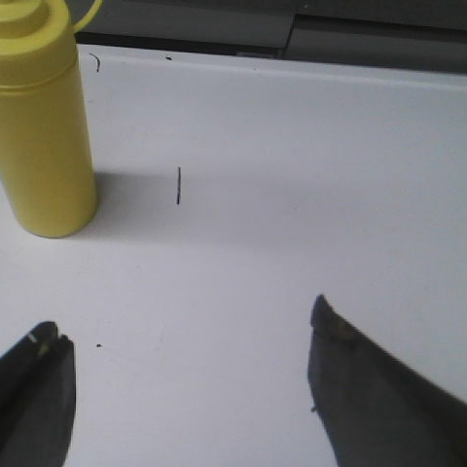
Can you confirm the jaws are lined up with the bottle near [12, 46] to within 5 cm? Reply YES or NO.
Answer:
NO.
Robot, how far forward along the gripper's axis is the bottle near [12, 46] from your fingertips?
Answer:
5 in.
